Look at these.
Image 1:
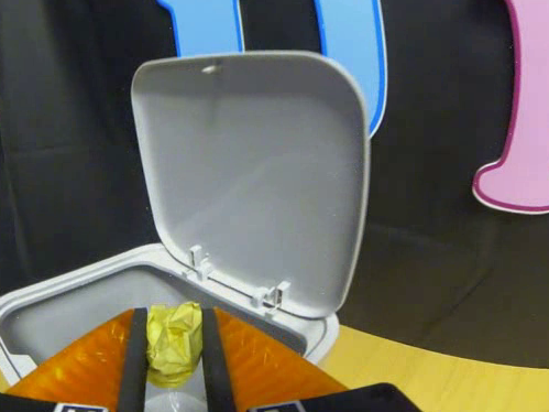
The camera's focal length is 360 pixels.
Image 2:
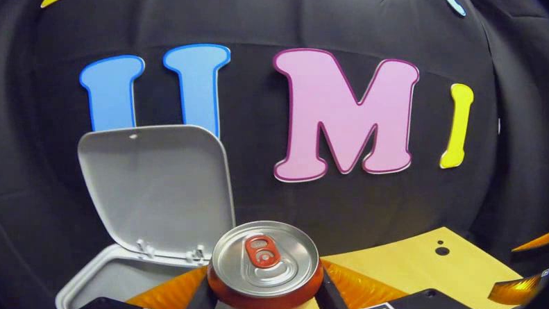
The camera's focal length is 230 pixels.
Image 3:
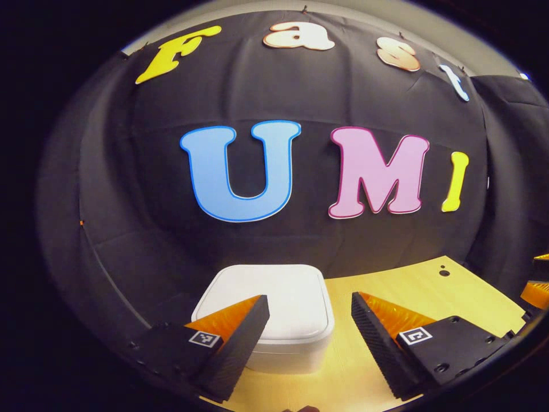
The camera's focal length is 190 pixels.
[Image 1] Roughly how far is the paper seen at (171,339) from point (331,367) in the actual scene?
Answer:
approximately 46.6 cm
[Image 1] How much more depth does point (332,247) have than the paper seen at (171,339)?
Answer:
approximately 9.7 cm
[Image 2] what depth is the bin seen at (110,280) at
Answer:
approximately 20.3 cm
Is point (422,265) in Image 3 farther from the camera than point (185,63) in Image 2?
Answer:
yes
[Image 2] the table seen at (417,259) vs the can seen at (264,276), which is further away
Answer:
the table
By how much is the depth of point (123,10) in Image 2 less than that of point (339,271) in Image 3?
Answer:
34.3 cm
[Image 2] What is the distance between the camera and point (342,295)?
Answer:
approximately 8.3 cm
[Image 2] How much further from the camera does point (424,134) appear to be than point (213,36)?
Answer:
approximately 12.9 cm
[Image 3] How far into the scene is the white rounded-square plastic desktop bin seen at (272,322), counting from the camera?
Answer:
approximately 19.7 cm
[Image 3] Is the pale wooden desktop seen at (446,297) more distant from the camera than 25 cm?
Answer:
yes
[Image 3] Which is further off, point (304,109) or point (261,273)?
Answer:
point (304,109)
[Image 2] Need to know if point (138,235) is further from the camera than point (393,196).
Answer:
no
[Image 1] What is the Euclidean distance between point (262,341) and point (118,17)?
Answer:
approximately 58.4 cm
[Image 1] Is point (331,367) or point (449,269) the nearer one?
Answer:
point (449,269)
